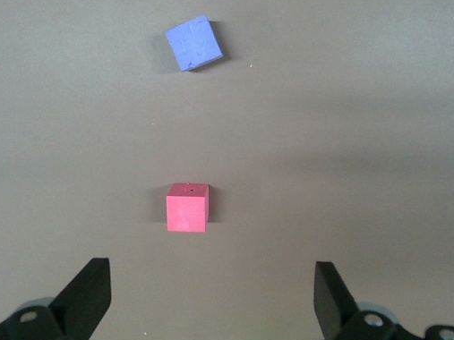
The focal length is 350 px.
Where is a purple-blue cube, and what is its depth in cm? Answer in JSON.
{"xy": [192, 42], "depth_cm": 47.9}
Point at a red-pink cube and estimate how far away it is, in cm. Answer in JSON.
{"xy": [187, 199], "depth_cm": 53.0}
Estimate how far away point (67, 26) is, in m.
0.530
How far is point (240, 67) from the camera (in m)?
0.542
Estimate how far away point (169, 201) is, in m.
0.531
